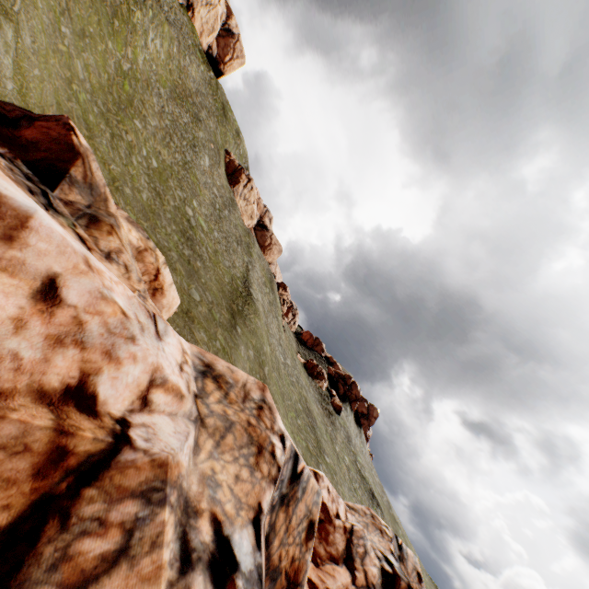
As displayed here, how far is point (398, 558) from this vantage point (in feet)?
59.4

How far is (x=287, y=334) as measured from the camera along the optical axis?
60.2 m

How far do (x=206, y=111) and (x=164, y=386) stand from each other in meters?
64.5

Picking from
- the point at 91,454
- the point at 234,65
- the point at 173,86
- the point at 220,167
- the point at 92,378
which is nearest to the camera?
the point at 91,454

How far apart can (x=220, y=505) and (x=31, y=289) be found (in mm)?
4556

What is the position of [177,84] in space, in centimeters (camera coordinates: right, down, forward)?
(-1749, -3135, 4391)

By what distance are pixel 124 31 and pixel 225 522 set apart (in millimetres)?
38185

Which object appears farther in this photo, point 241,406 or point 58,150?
point 58,150

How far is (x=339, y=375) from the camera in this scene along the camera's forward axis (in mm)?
69125

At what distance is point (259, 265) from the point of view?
5531 cm

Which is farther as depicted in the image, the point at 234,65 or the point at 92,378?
the point at 234,65

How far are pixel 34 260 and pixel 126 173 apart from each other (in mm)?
23714

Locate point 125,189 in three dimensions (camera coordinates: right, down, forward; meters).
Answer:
(-12.32, -7.69, 21.48)

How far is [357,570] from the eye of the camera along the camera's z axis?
45.9 ft

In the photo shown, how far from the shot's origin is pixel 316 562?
13250mm

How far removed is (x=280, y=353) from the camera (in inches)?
1809

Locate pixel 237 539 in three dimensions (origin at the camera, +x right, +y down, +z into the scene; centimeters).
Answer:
(-98, 425, 510)

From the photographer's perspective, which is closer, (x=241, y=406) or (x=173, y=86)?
(x=241, y=406)

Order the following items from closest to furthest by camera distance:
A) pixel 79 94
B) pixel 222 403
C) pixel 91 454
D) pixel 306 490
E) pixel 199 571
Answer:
pixel 91 454 → pixel 199 571 → pixel 222 403 → pixel 306 490 → pixel 79 94

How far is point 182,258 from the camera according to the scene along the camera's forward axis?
84.3 feet

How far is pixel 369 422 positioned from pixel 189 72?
83.4m

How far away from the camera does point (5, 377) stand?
3.14m

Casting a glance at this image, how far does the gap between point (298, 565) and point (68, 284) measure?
30.6ft
